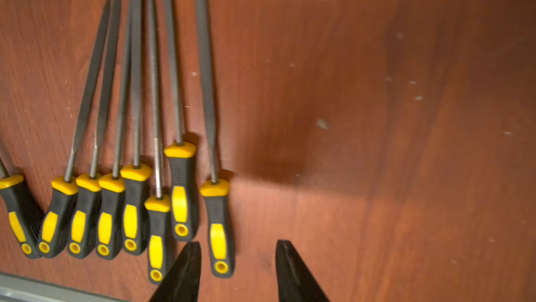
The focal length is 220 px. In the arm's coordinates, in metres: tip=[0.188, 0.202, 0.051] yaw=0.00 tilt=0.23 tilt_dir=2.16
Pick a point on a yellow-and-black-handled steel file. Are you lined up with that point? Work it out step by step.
Yellow-and-black-handled steel file: at (217, 226)
Going straight down, the gripper lands at: (252, 198)
Error right in the picture ≈ -0.020 m
Error up in the picture ≈ -0.013 m
Picture right, in the arm's axes = (cos(yaw), sin(yaw)) = (cos(0.00), sin(0.00)) = (1.000, 0.000)
Picture up, in the arm's axes = (-sin(yaw), cos(yaw)) = (0.000, 1.000)
Move = error right * picture right + error up * picture up = -0.020 * (1.000, 0.000) + (-0.013) * (0.000, 1.000) = (-0.020, -0.013) m
Goal = tip + move = (0.188, 0.202) + (-0.020, -0.013) = (0.168, 0.189) m
Distance to move = sqrt((-0.020)^2 + (-0.013)^2) = 0.024 m
Lined up (within 0.02 m)? 0.024 >= 0.02, so no
